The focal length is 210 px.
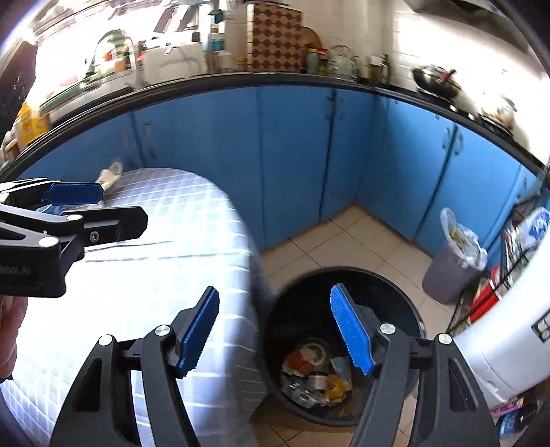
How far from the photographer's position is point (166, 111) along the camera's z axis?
42.3 centimetres

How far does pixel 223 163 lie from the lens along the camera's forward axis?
2.046 ft

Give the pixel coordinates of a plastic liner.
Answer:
(468, 247)

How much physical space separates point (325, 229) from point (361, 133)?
576mm

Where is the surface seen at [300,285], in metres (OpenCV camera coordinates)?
(0.035, 0.073, 0.291)

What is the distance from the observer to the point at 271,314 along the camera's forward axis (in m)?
0.250

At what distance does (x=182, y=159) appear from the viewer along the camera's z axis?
52.9 centimetres

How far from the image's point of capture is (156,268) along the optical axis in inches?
8.13

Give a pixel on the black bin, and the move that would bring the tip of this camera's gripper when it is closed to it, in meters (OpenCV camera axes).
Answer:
(344,272), offset (0.101, 0.020, 0.167)

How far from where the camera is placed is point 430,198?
0.856 meters

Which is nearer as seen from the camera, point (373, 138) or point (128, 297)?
point (128, 297)

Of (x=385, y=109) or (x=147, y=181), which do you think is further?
(x=385, y=109)

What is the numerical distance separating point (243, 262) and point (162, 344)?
153 mm

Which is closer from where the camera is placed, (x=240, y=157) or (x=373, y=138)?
(x=240, y=157)

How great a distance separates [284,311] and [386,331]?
246 mm

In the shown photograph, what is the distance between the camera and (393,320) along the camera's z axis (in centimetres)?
27.6

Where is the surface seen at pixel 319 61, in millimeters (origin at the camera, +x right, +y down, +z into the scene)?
(300, -1153, 1047)

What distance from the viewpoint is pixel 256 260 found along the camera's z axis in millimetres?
251

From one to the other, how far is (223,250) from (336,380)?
0.354 meters
